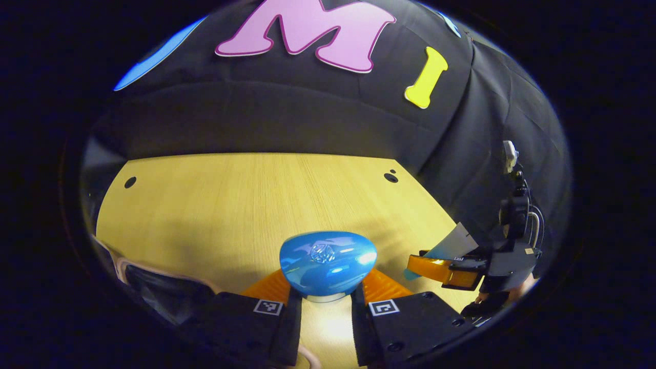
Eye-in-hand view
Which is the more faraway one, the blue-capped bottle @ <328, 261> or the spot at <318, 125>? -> The spot at <318, 125> is more distant.
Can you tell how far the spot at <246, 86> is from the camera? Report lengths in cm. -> 26.4 cm from the camera.
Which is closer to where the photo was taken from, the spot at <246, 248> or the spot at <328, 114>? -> The spot at <246, 248> is the nearer one.
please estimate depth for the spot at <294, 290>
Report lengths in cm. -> Estimated at 8.8 cm.
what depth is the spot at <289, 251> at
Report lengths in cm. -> Roughly 8.3 cm from the viewpoint.
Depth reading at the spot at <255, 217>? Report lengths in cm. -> 29.4 cm, roughly.
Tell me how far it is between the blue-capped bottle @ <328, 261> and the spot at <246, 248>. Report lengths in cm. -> I'd say 22.6 cm.
